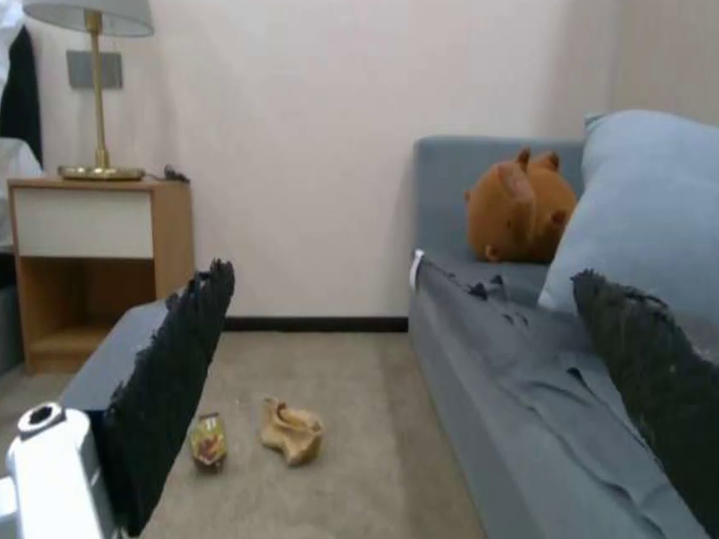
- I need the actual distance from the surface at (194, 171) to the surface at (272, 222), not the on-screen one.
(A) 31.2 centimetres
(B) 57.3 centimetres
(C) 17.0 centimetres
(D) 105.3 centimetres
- A
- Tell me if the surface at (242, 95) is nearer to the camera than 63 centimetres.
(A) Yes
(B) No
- B
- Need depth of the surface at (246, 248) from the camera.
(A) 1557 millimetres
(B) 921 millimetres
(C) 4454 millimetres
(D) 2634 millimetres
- A
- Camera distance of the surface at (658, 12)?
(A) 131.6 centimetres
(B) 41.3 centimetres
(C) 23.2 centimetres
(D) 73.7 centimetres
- A
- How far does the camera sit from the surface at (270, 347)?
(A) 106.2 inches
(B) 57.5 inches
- B
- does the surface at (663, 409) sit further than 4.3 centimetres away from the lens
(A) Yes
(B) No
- A
